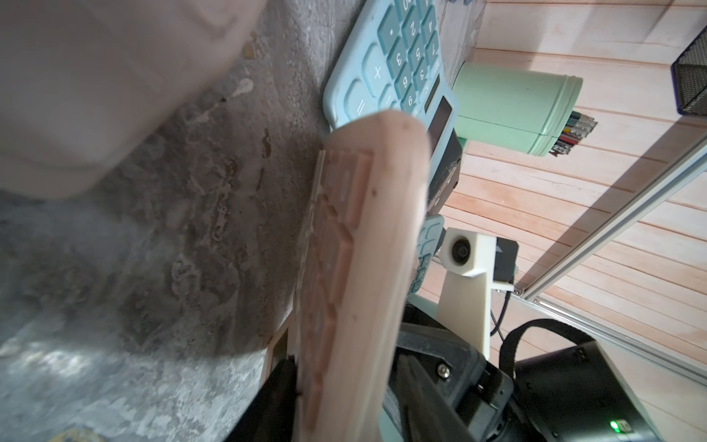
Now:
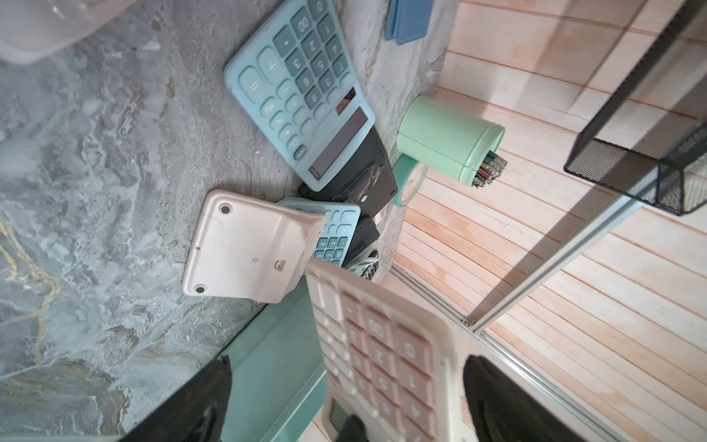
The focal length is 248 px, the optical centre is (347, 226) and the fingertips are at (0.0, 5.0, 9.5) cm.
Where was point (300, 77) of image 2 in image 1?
[400, 77]
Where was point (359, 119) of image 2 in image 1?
[444, 112]
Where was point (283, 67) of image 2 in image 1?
[386, 69]
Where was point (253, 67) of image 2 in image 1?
[359, 80]
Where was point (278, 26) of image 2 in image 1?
[382, 9]
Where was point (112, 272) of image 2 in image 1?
[218, 407]
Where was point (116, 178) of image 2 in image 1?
[213, 297]
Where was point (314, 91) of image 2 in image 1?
[410, 91]
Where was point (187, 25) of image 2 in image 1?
[282, 38]
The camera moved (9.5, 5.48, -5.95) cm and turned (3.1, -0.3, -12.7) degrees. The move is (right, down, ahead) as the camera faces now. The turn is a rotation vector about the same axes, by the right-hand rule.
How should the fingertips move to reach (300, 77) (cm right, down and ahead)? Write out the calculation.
In image 1: (400, 77)
Lens distortion: small
With the camera's turn undone = (400, 77) rotated by (-3.1, 0.3, 12.7) degrees = (429, 109)
Shift in x = 429 − 300 = 129 px
Pixels from centre = 429 − 347 = 82 px
Depth = (focal length × move right − pixels from centre × move ahead) ÷ shift = (248 × 9.5 − 82 × (-5.95)) ÷ 129 = (2356 − (-487.9)) ÷ 129 = 2843.9 ÷ 129 = 22.0 cm
Right of the camera ≈ -4.1 cm
Down from the camera ≈ -12.4 cm
From the fingertips = (right, down, depth) − fingertips = (-4.1, -12.4, 22.0) − (0.0, 5.0, 9.5) = (-4.1, -17.4, 12.5) cm
Would closing now pinch that exact spot? no
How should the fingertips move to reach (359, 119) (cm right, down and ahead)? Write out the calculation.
In image 1: (444, 112)
Lens distortion: small
With the camera's turn undone = (444, 112) rotated by (-3.1, 0.3, 12.7) degrees = (464, 151)
Shift in x = 464 − 359 = 105 px
Pixels from centre = 464 − 347 = 117 px
Depth = (focal length × move right − pixels from centre × move ahead) ÷ shift = (248 × 9.5 − 117 × (-5.95)) ÷ 105 = (2356 − (-696.15)) ÷ 105 = 3052.15 ÷ 105 = 29.1 cm
Right of the camera ≈ 1.5 cm
Down from the camera ≈ -11.7 cm
From the fingertips = (right, down, depth) − fingertips = (1.5, -11.7, 29.1) − (0.0, 5.0, 9.5) = (1.5, -16.7, 19.6) cm
Would closing now pinch that exact spot? no
